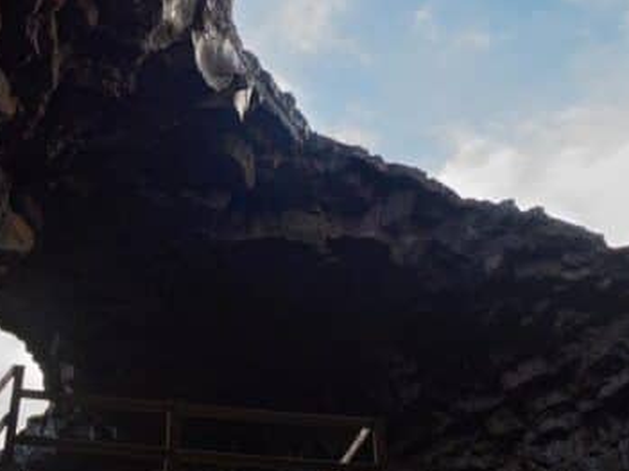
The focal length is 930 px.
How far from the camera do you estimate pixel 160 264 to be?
62.2 ft

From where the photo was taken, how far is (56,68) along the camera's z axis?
47.3 feet

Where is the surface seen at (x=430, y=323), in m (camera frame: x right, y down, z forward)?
(2.42, 1.80, 19.80)

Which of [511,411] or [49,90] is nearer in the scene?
[49,90]

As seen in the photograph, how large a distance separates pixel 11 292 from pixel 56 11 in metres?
6.92

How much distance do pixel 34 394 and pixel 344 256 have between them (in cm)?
952

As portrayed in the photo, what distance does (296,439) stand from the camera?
20.6 m

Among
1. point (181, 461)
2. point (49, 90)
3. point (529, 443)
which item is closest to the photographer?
point (181, 461)

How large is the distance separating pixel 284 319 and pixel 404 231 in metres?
3.21

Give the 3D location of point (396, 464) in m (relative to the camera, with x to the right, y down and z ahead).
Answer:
(1.64, 4.55, 19.36)

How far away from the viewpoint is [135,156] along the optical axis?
684 inches

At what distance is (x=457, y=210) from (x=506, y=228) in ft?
3.48

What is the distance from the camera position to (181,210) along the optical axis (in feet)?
59.4

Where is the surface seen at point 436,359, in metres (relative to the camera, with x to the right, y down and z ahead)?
(2.56, 2.57, 20.10)

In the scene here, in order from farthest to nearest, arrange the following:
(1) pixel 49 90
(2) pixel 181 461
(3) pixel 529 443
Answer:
(3) pixel 529 443 > (1) pixel 49 90 > (2) pixel 181 461

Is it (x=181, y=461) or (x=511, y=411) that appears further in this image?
(x=511, y=411)

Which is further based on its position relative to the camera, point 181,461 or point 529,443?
point 529,443

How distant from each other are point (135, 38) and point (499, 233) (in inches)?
346

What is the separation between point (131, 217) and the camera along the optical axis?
59.6 feet

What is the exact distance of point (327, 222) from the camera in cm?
1893

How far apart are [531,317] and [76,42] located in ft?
34.4

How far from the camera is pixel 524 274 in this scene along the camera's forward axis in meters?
19.1

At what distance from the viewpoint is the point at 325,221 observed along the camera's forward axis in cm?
1894
